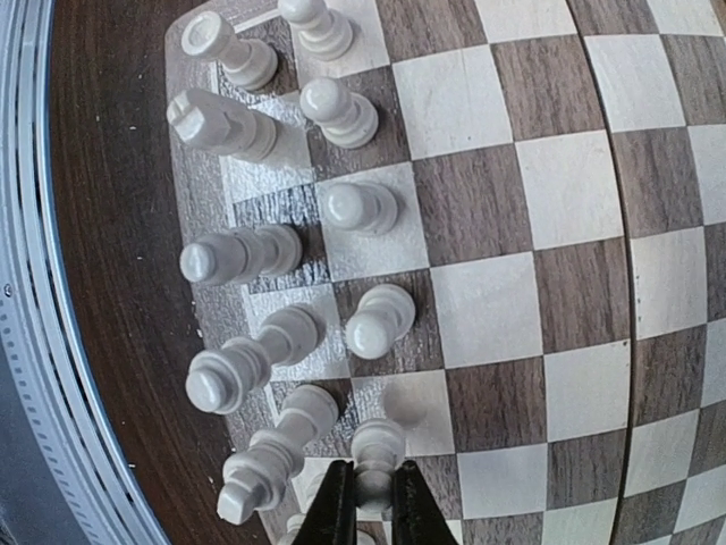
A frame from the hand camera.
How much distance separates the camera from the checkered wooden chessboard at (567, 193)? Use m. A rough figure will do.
0.10
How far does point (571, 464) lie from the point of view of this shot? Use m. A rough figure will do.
0.10
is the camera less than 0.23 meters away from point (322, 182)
Yes.
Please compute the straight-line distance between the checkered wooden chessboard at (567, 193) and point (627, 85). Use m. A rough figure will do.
0.04
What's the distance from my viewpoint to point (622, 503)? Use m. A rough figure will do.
0.10
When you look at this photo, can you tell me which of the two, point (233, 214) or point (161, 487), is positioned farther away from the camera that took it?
point (161, 487)
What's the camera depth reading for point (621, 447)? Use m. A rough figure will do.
0.10
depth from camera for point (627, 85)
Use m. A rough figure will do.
0.09
